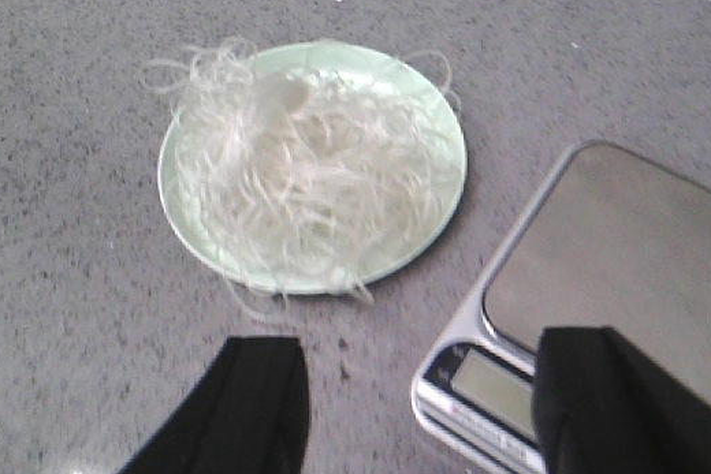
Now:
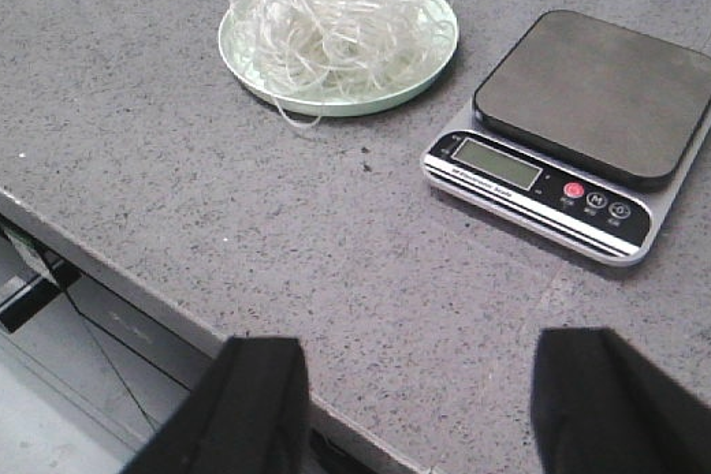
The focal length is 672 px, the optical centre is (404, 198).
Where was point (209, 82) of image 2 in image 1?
[150, 226]
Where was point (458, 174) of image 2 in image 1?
[459, 415]
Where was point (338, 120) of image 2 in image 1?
[309, 297]
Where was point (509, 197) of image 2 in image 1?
[521, 457]
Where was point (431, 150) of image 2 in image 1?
[426, 373]
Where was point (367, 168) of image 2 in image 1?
[344, 375]
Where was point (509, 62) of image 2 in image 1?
[529, 234]
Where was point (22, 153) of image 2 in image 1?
out of view
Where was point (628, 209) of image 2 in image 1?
out of view
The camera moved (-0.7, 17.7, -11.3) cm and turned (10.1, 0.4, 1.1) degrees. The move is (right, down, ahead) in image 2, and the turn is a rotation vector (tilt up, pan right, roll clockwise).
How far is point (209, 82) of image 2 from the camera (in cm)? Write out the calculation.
Same point in image 1: (150, 226)
Lens distortion: small
Corrected for the turn = (150, 226) rotated by (-10.1, -0.4, -1.1) degrees = (140, 352)
Parallax in y = 352 - 82 = 270 px
Pixels from centre = 352 - 198 = 154 px
Depth = (focal length * move down - pixels from centre * move ahead) / parallax = (672 * 17.7 - 154 * (-11.3)) / 270 = (11894.4 - (-1740.2)) / 270 = 13634.6 / 270 = 50.5 cm
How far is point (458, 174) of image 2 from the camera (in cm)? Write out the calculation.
Same point in image 1: (459, 415)
Lens distortion: small
Corrected for the turn = (459, 415) rotated by (-10.1, -0.4, -1.1) degrees = (464, 554)
Parallax in y = 554 - 174 = 380 px
Pixels from centre = 554 - 198 = 356 px
Depth = (focal length * move down - pixels from centre * move ahead) / parallax = (672 * 17.7 - 356 * (-11.3)) / 380 = (11894.4 - (-4022.8)) / 380 = 15917.2 / 380 = 41.9 cm
